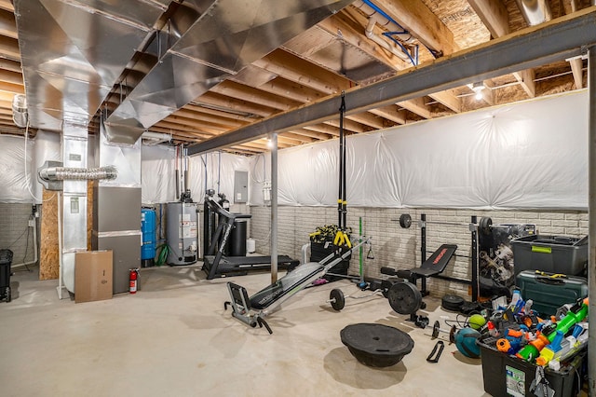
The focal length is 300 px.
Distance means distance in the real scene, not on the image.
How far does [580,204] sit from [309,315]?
3.09 m

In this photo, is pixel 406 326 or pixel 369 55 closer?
pixel 369 55

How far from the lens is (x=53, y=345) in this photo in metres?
2.71

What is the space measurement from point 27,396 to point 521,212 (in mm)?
4852

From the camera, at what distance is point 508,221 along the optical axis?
12.1 feet

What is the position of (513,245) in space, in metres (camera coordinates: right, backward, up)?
(2.10, -2.95, -0.46)

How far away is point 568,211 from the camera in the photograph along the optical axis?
3.26m

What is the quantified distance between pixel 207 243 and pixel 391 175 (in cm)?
391

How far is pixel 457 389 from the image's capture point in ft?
6.98

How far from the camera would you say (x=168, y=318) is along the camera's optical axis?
11.0ft

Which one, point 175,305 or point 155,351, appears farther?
point 175,305

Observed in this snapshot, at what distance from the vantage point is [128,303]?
12.6 ft

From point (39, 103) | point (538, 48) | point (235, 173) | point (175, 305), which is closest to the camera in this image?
point (538, 48)

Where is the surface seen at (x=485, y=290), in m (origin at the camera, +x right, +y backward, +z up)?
(2.18, -3.52, -1.07)

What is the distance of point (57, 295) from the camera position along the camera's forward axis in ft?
13.4

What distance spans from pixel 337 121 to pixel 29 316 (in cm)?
452

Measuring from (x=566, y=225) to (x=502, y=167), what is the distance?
34.9 inches

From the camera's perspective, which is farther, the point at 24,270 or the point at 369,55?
the point at 24,270

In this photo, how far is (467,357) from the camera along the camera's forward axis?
2553 millimetres

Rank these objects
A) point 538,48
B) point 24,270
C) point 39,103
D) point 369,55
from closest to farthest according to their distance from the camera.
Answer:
point 538,48, point 369,55, point 39,103, point 24,270

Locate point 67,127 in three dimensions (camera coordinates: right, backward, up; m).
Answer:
(-3.03, -3.99, 0.94)

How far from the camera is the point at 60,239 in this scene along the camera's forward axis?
4020mm

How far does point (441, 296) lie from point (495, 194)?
154cm
